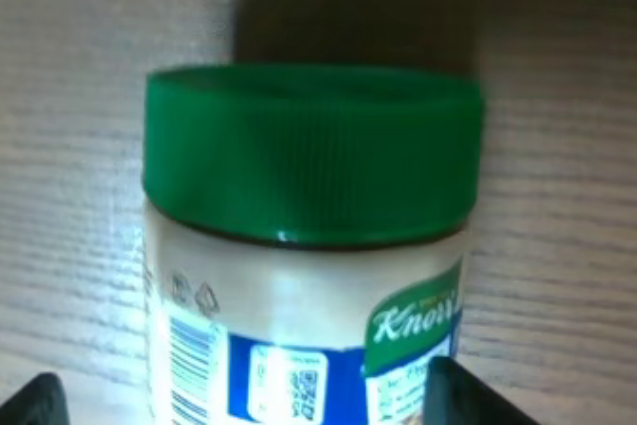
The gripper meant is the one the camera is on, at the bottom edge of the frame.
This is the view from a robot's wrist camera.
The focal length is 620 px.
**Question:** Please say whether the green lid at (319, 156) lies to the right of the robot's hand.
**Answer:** yep

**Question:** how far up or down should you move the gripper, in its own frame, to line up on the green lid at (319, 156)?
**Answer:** 1.5 inches up

